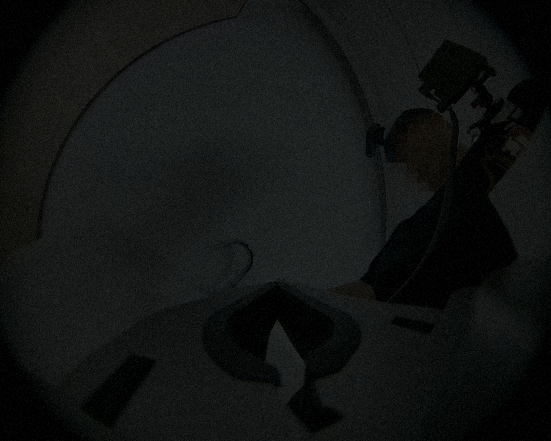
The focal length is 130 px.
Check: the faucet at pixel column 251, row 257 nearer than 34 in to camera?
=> yes
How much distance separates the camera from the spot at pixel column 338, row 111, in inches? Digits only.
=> 28.8
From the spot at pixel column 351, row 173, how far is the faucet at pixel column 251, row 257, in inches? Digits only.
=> 38.6
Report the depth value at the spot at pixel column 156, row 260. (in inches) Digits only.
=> 12.9
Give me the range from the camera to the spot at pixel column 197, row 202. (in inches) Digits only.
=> 15.2
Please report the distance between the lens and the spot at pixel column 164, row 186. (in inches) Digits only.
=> 12.5
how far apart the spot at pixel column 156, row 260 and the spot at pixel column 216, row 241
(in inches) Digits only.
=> 8.5
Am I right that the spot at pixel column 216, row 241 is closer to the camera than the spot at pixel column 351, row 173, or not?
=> yes
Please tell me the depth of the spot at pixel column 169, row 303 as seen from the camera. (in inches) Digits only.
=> 13.7
